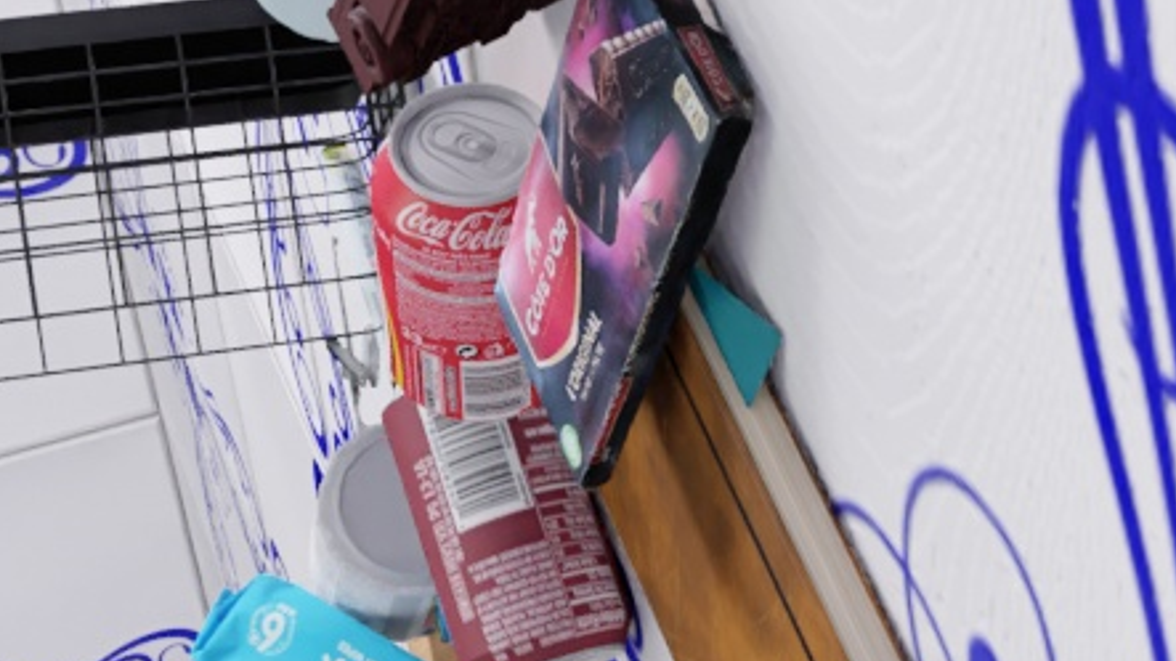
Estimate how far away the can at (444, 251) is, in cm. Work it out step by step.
Endpoints: (461, 83), (453, 421)
Physical size ≈ 10.8 cm
Size in the image = sqrt((461 - 453)^2 + (421 - 83)^2) = 338 px
Focal length ≈ 2440 px
Distance = focal length * physical size / size in the image = 2440 * 10.8 / 338 = 78.0 cm
